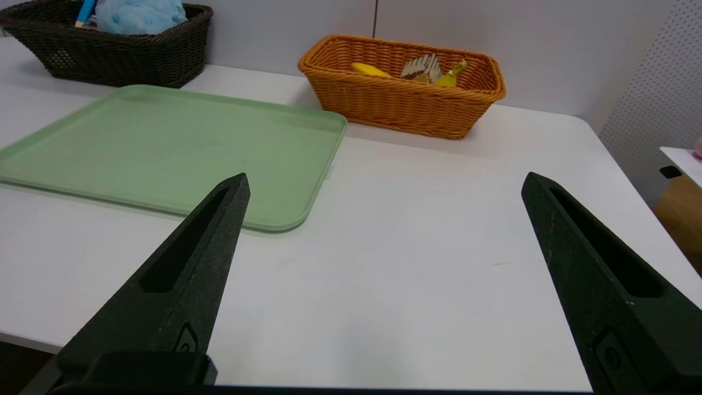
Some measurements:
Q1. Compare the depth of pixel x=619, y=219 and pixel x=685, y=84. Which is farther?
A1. Pixel x=685, y=84.

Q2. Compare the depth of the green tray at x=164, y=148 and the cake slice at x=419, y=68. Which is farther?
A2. The cake slice.

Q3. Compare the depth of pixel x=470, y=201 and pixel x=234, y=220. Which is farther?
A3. Pixel x=470, y=201.

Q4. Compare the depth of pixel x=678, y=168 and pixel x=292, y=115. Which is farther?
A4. Pixel x=678, y=168.

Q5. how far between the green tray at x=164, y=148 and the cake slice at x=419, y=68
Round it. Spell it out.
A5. Thirty-nine centimetres.

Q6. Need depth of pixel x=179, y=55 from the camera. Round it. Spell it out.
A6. Fifty-eight centimetres.

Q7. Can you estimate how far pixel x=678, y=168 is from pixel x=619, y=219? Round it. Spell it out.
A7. Ninety-three centimetres.

